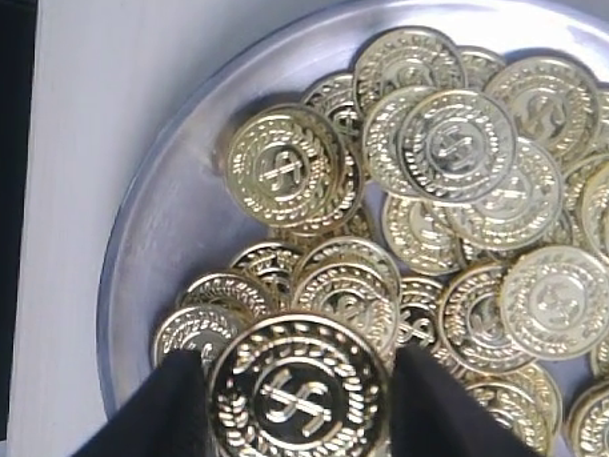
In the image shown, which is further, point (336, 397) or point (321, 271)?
point (321, 271)

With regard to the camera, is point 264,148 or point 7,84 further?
point 7,84

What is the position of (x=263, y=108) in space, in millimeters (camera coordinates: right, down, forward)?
(-13, -37, 203)

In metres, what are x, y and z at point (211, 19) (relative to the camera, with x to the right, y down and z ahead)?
(-0.030, -0.067, 0.210)

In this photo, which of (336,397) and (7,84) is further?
(7,84)

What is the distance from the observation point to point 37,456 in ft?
0.733

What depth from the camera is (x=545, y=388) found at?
0.204m

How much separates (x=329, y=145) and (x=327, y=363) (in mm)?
99

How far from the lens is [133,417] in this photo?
0.091 meters

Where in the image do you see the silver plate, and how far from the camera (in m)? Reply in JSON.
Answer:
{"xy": [149, 256], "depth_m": 0.209}

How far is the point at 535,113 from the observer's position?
193 millimetres

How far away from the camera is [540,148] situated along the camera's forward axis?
0.194 meters

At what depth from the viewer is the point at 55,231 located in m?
0.219

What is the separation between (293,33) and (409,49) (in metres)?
0.035

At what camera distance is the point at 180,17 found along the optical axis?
0.211 m

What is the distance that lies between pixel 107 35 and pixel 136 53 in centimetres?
1.2

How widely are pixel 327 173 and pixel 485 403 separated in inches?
3.37

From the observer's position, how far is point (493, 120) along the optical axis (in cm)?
19.4
